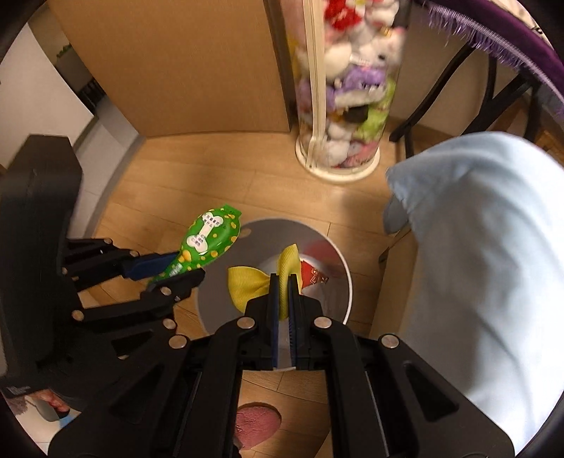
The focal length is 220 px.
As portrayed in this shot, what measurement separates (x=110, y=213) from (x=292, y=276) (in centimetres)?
108.0

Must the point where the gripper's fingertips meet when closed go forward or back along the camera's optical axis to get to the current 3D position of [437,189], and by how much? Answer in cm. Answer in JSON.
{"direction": "forward", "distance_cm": 5.9}

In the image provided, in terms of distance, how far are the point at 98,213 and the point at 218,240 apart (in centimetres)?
110.8

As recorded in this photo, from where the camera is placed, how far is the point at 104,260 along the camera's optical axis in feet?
0.370

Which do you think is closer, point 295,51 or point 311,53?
point 311,53

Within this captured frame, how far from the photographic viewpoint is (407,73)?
449 mm

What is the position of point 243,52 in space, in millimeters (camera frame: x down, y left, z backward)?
(-491, 106, -458)

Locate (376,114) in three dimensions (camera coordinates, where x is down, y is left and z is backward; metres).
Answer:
(-0.276, -0.235, -0.444)

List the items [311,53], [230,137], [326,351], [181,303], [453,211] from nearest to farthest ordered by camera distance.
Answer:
[326,351] < [453,211] < [311,53] < [181,303] < [230,137]

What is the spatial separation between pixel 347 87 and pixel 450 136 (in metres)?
0.578

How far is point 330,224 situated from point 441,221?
17.20 inches

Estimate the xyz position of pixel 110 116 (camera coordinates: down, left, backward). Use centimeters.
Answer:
(-65.8, 101.4, -85.6)

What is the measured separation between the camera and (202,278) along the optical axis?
165 mm

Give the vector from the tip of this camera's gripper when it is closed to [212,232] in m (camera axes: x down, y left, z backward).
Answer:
(-0.032, 0.056, -0.036)

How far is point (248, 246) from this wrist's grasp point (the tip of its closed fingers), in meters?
0.285

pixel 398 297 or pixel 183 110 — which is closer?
pixel 398 297

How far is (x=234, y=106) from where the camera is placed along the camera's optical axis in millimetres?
681

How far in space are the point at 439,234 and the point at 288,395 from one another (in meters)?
0.545

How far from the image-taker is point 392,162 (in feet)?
2.172

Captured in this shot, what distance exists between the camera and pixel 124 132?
3.120 ft

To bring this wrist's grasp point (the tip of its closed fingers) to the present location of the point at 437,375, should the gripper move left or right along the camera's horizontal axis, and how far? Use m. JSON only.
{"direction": "right", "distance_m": 0.050}

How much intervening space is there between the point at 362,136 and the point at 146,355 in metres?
0.608

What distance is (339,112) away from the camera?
440 millimetres

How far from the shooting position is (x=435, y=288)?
0.546 ft

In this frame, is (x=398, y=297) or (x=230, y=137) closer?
(x=398, y=297)

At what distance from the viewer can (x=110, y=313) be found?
7.8cm

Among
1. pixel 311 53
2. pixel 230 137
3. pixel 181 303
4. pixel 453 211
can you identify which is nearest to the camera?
pixel 453 211
